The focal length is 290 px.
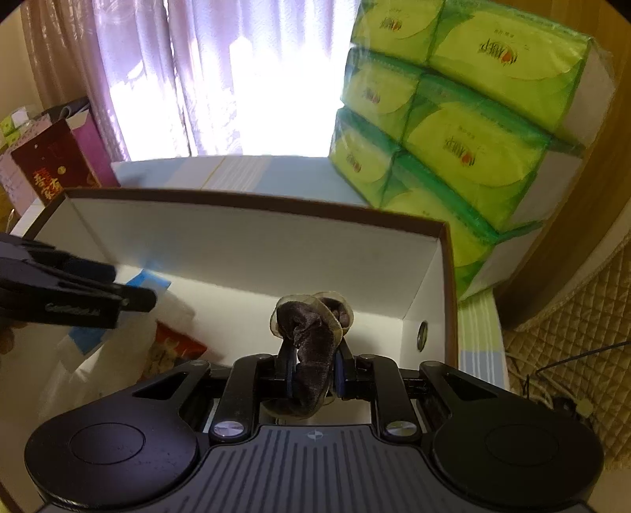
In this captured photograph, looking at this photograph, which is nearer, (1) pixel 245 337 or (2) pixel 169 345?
(2) pixel 169 345

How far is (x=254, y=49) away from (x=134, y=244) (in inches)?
42.22

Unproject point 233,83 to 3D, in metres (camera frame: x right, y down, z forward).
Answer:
(-0.340, -0.795, 1.014)

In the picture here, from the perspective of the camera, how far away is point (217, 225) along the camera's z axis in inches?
7.88

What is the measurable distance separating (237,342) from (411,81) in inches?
10.99

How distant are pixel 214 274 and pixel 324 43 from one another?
3.464ft

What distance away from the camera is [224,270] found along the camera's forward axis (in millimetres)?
246

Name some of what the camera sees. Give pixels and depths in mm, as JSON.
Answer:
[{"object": "dark velvet scrunchie", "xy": [312, 347], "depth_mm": 118}]

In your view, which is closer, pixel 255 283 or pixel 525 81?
pixel 525 81

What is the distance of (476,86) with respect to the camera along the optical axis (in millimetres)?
161

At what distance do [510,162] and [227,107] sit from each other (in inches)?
49.60

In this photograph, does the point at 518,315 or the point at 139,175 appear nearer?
the point at 139,175

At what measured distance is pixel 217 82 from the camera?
3.295 ft

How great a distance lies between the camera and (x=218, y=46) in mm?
882

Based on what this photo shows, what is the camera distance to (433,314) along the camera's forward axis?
15.7cm

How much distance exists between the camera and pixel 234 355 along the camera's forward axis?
23.3cm

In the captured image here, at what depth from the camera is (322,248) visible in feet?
0.642

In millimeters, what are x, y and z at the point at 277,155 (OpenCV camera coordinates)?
(-56, -175, 413)
